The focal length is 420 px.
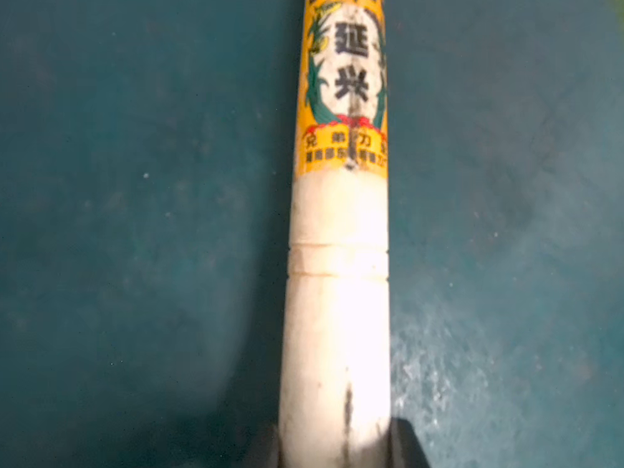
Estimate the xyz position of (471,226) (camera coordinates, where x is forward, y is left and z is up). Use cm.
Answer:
(12.3, -4.8, 0.2)

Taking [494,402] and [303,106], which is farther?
[494,402]

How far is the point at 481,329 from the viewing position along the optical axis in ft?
0.392

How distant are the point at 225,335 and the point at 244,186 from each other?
0.033 metres

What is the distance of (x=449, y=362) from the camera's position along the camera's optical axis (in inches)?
4.51

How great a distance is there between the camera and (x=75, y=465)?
0.085 m

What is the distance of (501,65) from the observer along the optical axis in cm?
13.6

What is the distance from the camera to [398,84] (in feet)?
0.401

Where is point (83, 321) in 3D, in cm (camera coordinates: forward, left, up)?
(8.9, 4.7, -1.7)

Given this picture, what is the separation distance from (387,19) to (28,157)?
100 millimetres

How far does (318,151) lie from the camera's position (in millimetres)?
90

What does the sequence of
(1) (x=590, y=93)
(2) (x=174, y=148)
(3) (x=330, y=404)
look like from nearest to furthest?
(3) (x=330, y=404) → (2) (x=174, y=148) → (1) (x=590, y=93)

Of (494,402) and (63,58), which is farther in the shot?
(494,402)

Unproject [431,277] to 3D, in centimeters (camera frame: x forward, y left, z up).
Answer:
(11.7, -3.4, -1.1)

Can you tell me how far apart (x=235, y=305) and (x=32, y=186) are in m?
0.048

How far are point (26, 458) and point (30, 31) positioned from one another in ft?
0.270

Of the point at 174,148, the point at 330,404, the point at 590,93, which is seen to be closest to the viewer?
the point at 330,404

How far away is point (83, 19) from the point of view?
0.318ft

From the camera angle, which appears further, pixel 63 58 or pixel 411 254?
pixel 411 254

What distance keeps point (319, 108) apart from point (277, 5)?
4.1 centimetres

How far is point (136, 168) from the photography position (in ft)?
0.316

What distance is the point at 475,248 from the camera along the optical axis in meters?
0.123
